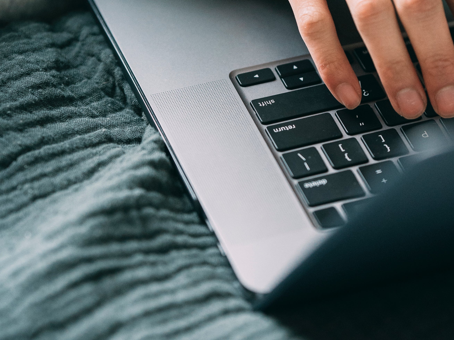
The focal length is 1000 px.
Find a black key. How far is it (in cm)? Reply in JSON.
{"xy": [295, 104], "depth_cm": 46.5}
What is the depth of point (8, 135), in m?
0.440
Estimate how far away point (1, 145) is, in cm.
43.5
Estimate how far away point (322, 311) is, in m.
0.401
